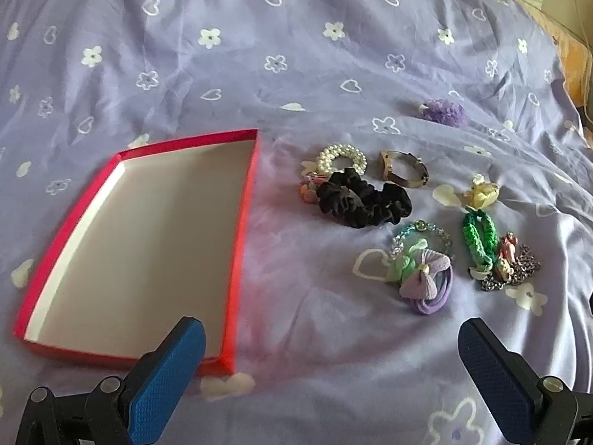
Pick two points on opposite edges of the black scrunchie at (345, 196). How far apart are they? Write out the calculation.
Physical span ≈ 8.3 cm
Opposite edges: (319, 185), (404, 217)
Span in the image = √((404 − 319)² + (217 − 185)²) = 91 px
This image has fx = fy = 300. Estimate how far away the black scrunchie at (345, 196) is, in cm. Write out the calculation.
Distance from the camera = focal length × physical span ÷ span in the image = 300 × 8.3 ÷ 91 = 27.4 cm
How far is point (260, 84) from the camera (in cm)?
46.3
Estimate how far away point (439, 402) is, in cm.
13.9
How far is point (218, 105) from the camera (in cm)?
41.7
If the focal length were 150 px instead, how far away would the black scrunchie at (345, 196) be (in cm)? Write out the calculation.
Distance from the camera = focal length × physical span ÷ span in the image = 150 × 8.3 ÷ 91 = 13.7 cm
